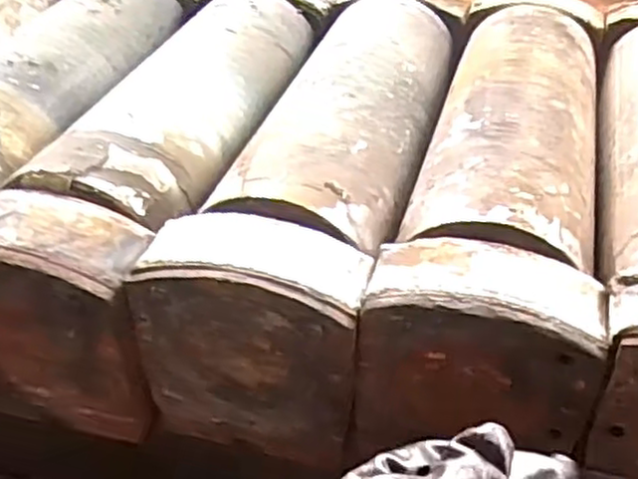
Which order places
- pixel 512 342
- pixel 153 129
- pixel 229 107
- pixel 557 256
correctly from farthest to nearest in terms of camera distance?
pixel 229 107, pixel 153 129, pixel 557 256, pixel 512 342

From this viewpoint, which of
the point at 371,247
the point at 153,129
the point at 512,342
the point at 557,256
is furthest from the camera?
the point at 153,129

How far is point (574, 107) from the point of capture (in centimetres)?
65.6

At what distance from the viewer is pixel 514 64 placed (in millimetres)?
693

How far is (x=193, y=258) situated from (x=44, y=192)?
0.143 m

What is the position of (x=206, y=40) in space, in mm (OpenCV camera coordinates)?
(-116, -208, 775)

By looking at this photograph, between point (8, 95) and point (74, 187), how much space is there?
0.196m

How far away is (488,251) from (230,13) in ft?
1.581

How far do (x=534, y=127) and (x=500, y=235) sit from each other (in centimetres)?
14.4

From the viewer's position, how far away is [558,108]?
64.1cm

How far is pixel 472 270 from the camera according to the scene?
47.5 cm

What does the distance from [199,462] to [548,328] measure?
0.591m

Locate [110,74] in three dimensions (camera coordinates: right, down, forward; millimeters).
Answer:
(-223, -179, 814)

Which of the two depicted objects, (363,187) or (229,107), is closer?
(363,187)

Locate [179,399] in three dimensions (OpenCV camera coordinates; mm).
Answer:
(-105, 122, 572)

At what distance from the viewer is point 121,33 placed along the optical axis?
0.862 meters

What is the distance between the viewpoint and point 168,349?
54.0 cm

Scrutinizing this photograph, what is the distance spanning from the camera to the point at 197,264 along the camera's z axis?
0.495 meters

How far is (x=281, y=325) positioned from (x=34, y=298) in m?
0.174

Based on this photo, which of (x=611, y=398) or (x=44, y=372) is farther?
(x=44, y=372)

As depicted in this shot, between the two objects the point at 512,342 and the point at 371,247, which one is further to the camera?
the point at 371,247

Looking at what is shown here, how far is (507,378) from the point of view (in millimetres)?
460

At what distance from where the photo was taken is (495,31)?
2.620 feet
